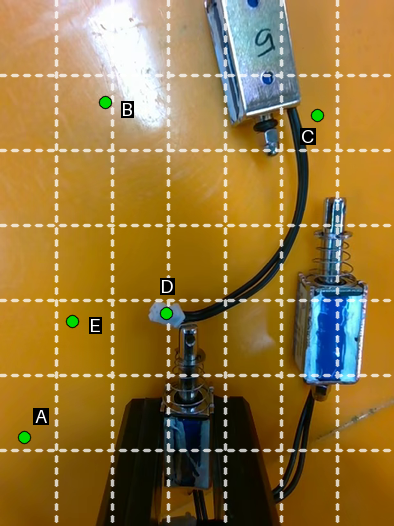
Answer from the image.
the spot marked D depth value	3.8in
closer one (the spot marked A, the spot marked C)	the spot marked C
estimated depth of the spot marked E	3.8in
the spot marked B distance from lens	3.2in
